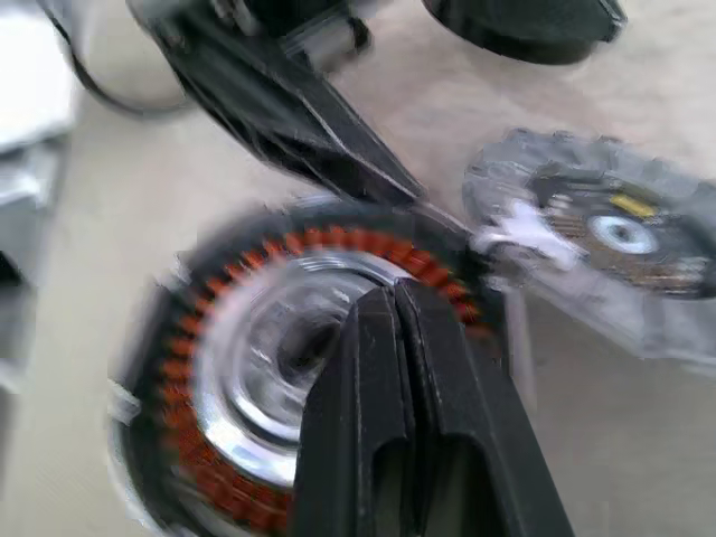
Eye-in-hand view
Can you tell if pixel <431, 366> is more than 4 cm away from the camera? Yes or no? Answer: Yes.
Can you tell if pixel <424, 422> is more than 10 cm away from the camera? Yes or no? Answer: No.
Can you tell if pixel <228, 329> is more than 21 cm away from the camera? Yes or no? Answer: No.
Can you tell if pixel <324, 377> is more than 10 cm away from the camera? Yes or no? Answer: No.
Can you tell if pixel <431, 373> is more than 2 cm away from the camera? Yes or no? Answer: Yes.
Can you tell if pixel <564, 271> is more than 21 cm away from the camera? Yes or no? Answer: No.
